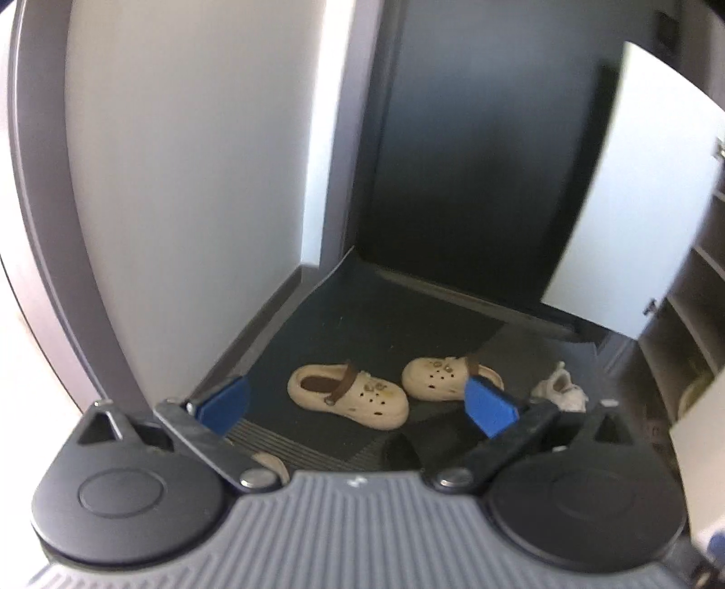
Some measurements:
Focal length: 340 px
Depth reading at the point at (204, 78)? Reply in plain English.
Looks like 37.8 centimeters.
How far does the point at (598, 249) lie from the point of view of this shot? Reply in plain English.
Estimated at 73.0 centimeters.
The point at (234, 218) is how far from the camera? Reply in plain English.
61.3 centimeters.
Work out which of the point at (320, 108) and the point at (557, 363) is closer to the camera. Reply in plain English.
The point at (320, 108) is closest.
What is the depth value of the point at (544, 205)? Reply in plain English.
Depth: 89.8 centimeters.
